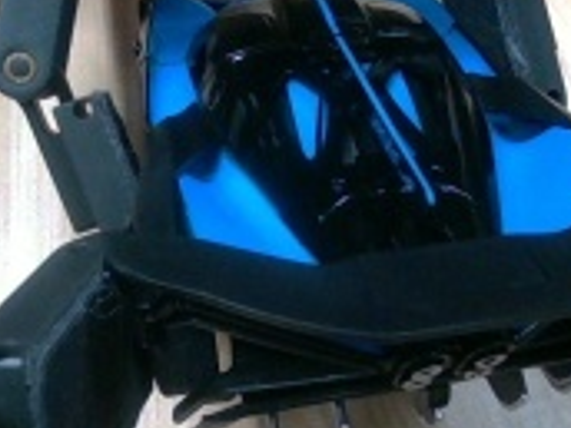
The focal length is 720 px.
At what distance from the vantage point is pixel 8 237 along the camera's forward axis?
166mm

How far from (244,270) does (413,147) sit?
2.5 centimetres

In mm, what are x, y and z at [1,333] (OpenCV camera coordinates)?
(-28, 12, 71)

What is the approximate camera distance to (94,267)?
82mm

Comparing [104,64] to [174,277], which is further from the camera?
[104,64]

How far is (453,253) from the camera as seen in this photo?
73mm

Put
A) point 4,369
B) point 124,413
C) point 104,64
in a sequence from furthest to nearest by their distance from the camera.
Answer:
point 104,64, point 124,413, point 4,369

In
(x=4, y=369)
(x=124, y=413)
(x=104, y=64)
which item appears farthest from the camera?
(x=104, y=64)

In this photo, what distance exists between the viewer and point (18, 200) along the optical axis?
0.565 ft

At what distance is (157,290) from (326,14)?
44mm

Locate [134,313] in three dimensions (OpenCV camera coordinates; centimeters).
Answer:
(-1.7, 1.2, 8.4)

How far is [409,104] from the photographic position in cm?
8.7

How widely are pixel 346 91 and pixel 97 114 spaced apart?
1.61 inches

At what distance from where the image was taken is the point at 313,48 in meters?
0.093

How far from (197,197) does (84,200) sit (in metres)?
0.031

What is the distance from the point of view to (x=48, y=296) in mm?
78

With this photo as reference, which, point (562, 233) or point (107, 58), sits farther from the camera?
point (107, 58)

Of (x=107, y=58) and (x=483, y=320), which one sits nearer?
(x=483, y=320)

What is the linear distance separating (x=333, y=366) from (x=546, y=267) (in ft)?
0.080

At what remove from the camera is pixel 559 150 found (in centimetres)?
8.3

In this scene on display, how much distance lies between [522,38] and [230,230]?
77 millimetres

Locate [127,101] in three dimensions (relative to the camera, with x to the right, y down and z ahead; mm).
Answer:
(-41, -29, 190)

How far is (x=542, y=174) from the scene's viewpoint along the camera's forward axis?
8.1cm
